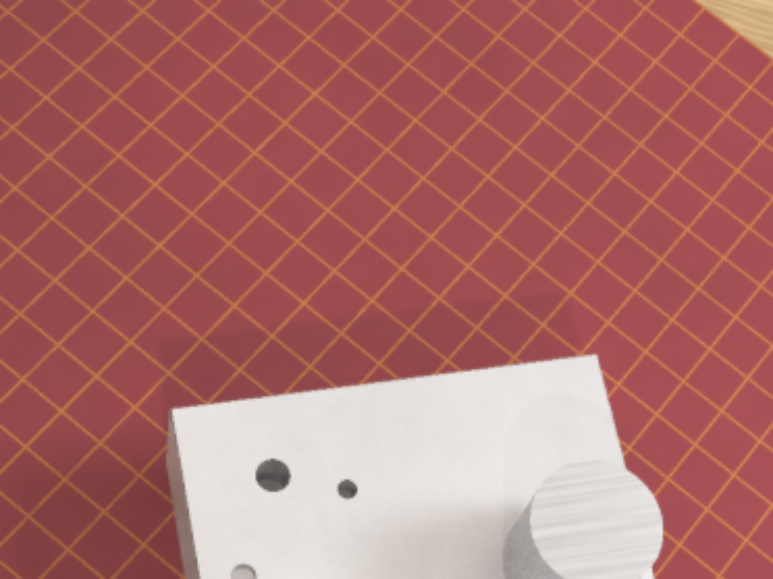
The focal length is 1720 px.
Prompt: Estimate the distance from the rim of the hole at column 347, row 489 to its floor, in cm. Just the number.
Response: 0.7

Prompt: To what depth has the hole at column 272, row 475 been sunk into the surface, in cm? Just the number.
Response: 1.4

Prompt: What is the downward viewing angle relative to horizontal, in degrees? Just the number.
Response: 63

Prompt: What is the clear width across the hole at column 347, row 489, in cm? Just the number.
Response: 0.5

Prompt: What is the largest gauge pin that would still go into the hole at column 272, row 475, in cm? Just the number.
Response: 0.8

